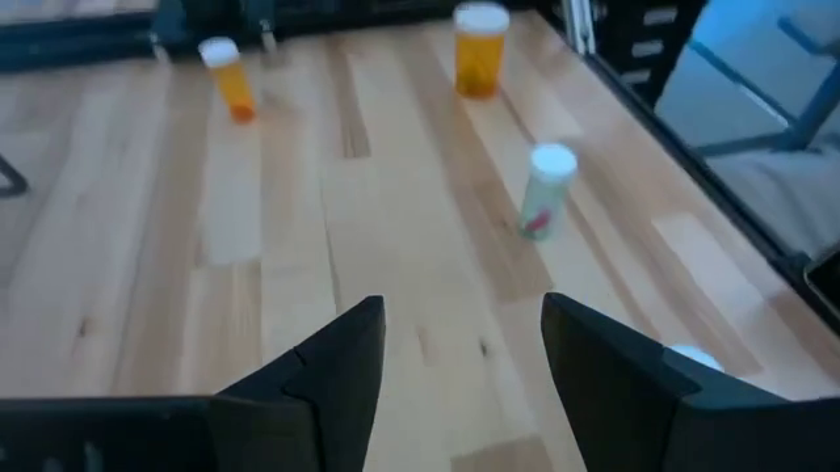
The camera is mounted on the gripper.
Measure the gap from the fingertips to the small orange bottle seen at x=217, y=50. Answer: 32.2 centimetres
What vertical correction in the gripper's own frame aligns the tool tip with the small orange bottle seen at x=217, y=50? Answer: up: 8.2 centimetres
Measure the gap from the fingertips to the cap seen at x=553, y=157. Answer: 16.3 centimetres
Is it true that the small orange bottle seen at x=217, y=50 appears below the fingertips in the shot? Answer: no
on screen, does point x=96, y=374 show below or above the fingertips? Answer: below
